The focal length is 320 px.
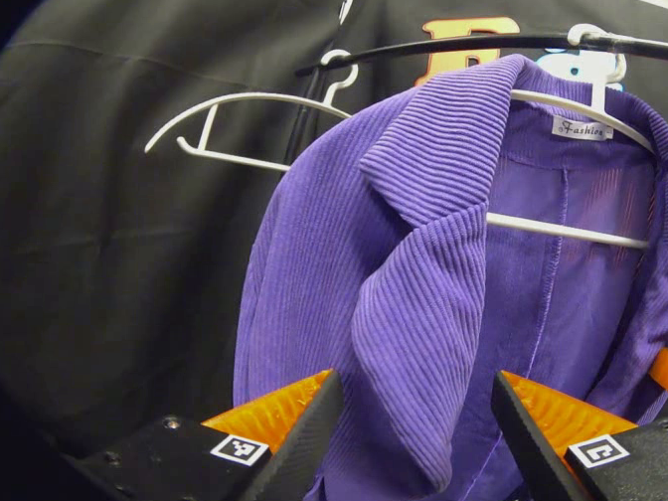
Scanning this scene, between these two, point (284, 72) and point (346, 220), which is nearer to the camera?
point (346, 220)

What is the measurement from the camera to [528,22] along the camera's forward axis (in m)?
0.504

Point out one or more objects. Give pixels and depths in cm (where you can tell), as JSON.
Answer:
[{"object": "empty white hanger", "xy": [225, 126]}, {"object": "purple ribbed cardigan", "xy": [424, 261], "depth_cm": 13.5}]

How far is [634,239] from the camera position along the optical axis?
154mm

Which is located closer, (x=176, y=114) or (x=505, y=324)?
(x=505, y=324)

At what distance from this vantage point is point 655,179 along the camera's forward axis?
0.439ft

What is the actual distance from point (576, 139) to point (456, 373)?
191 mm

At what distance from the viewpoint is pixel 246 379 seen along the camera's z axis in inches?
7.93

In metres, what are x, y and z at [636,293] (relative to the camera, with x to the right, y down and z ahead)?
(0.212, 0.043, 0.150)

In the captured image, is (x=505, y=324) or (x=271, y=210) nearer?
(x=271, y=210)

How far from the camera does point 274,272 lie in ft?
0.579

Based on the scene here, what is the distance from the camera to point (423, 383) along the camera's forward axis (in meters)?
0.130

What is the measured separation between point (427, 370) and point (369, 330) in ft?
0.111

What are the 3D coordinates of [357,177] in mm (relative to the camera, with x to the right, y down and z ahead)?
(11, -43, 162)

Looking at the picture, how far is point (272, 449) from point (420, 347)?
0.268 feet

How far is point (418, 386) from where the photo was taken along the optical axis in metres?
0.130

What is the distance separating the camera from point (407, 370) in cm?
13.2

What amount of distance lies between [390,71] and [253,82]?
38.9cm
